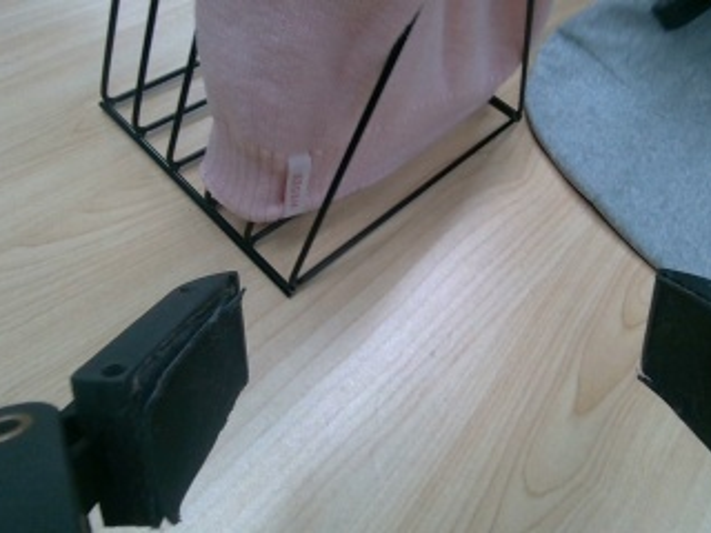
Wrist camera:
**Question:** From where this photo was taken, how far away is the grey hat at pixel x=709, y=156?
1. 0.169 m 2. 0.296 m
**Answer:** 2

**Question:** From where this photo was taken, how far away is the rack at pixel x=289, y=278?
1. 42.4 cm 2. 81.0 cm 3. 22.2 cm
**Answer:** 3

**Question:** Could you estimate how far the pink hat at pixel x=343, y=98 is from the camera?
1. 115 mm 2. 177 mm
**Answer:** 2

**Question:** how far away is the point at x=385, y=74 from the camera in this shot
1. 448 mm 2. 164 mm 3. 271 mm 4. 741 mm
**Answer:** 2

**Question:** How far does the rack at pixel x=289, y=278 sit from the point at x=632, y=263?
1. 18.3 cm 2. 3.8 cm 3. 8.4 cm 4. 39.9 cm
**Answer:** 1

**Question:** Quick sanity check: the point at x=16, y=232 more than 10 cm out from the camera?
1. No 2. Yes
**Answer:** 2

